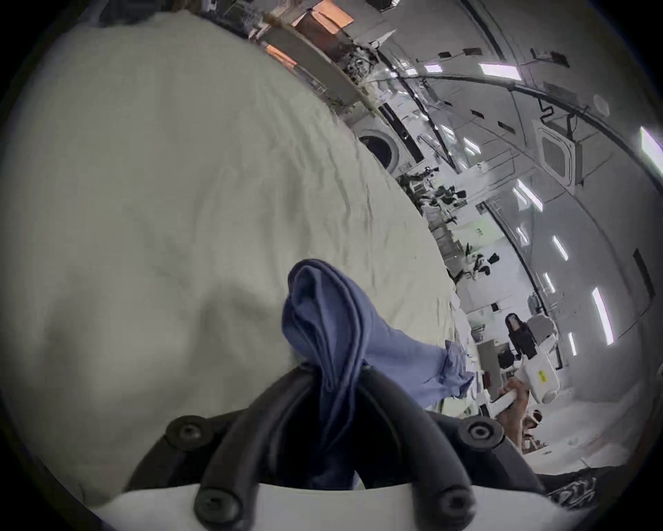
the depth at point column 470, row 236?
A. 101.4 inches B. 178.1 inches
B

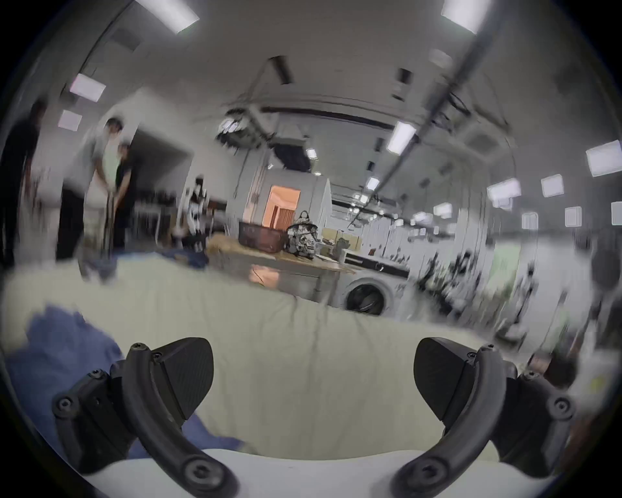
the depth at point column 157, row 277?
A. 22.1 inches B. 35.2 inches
A

